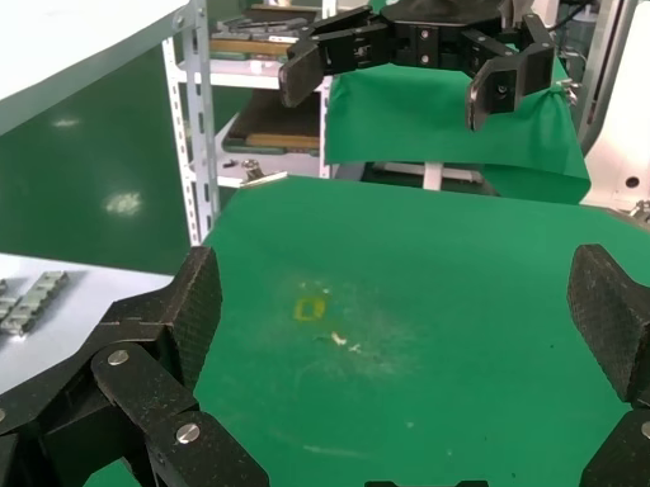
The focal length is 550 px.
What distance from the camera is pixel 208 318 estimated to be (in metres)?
0.144

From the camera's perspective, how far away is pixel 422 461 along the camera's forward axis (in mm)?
453

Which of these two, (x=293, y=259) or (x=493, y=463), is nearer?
(x=493, y=463)

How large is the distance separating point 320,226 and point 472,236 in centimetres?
20.1

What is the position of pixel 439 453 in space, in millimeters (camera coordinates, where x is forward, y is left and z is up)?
(459, -96, -174)

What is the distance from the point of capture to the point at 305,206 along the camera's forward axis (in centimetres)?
76.9

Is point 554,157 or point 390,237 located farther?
point 554,157

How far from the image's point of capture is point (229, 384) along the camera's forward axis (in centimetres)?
51.1

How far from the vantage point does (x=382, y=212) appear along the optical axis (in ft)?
2.491

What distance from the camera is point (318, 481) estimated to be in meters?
0.436

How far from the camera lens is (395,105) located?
1.406 meters

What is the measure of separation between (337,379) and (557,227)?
41.1cm

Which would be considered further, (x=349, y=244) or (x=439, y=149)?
(x=439, y=149)

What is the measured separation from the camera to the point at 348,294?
2.028 ft

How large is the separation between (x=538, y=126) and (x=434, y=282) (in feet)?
2.849

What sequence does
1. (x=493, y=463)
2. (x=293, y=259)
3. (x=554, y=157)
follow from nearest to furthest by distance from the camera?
(x=493, y=463) < (x=293, y=259) < (x=554, y=157)

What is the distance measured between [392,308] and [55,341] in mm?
435

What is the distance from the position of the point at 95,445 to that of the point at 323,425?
393 millimetres

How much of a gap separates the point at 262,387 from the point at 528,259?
372 millimetres

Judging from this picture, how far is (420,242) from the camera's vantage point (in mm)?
705

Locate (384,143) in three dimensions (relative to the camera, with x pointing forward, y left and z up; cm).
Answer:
(142.6, -15.5, 26.0)

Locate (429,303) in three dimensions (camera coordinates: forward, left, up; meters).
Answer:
(0.608, -0.116, -0.066)

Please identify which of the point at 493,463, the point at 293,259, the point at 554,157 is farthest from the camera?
the point at 554,157
